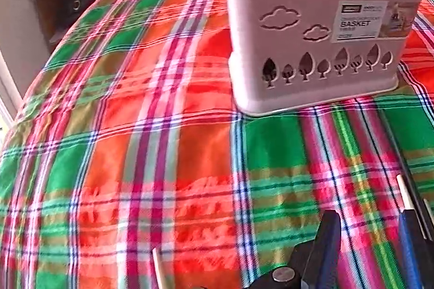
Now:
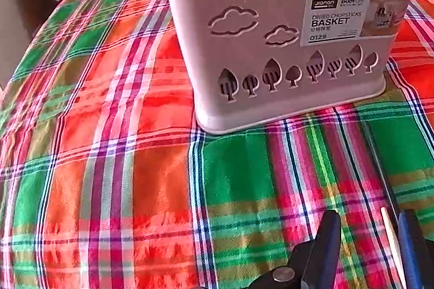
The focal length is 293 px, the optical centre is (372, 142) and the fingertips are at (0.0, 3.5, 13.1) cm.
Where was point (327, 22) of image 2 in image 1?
[353, 23]
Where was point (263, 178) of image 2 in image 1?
[297, 150]
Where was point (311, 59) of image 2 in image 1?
[338, 54]
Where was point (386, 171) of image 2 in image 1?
[401, 148]
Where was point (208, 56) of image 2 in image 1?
[257, 46]
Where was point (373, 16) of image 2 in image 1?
[389, 20]
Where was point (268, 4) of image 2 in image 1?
[307, 7]
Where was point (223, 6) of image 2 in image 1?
[273, 5]
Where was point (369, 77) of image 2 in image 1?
[385, 74]
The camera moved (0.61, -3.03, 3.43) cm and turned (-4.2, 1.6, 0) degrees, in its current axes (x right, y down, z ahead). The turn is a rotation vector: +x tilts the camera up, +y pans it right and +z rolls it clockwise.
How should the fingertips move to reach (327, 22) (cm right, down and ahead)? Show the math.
Same point in image 1: (353, 23)
Lens distortion: noticeable, but triangulation still works here
Without the rotation = (353, 23) rotated by (4.2, -1.6, 0) degrees = (344, -3)
Parallax in y = -3 - 22 = -25 px
Pixels from centre = -3 - 142 = -145 px
Depth = (focal length × move down - pixels from centre × move ahead) / parallax = (293 × (-3.03) - (-145) × 3.43) / (-25) = (-887.79 - (-497.35)) / (-25) = -390.44 / (-25) = 15.6 cm
Right of the camera ≈ -2.6 cm
Down from the camera ≈ -6.9 cm
Offset = (right, down, depth) - fingertips = (-2.6, -6.9, 15.6) - (0.0, 3.5, 13.1) = (-2.6, -10.4, 2.5) cm
Between the fingers? no
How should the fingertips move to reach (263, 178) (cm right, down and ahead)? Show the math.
Same point in image 1: (297, 150)
Lens distortion: small
Without the rotation = (297, 150) rotated by (4.2, -1.6, 0) degrees = (288, 128)
Parallax in y = 128 - 178 = -50 px
Pixels from centre = 128 - 142 = -14 px
Depth = (focal length × move down - pixels from centre × move ahead) / parallax = (293 × (-3.03) - (-14) × 3.43) / (-50) = (-887.79 - (-48.02)) / (-50) = -839.77 / (-50) = 16.8 cm
Right of the camera ≈ -6.6 cm
Down from the camera ≈ 2.2 cm
Offset = (right, down, depth) - fingertips = (-6.6, 2.2, 16.8) - (0.0, 3.5, 13.1) = (-6.6, -1.3, 3.7) cm
Between the fingers? no
